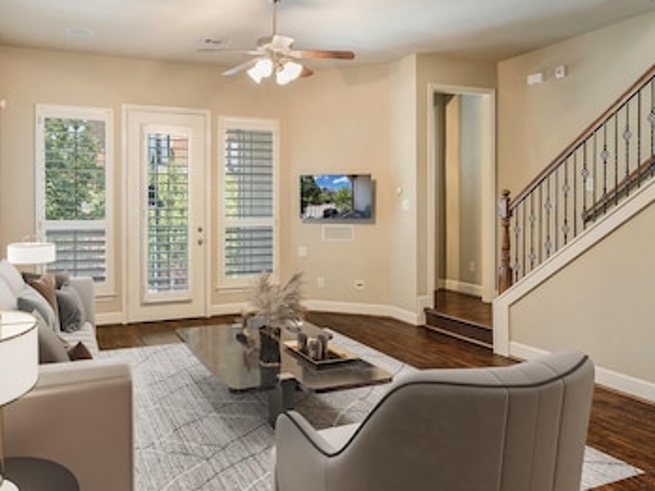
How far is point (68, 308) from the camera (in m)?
3.98
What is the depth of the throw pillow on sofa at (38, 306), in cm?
315.2
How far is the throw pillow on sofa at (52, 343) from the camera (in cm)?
225.6
